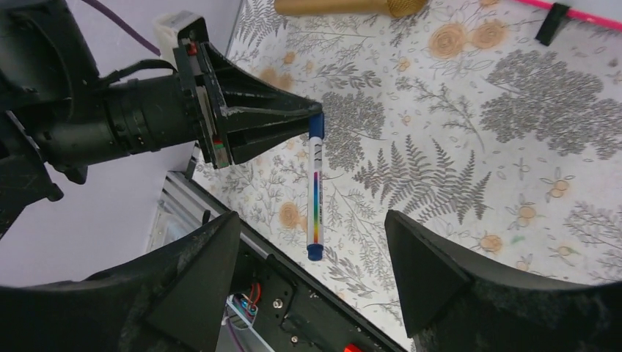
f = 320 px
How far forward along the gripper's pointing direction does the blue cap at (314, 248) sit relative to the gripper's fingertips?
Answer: 1.0 centimetres
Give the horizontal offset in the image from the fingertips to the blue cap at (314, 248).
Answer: right by 0.1 centimetres
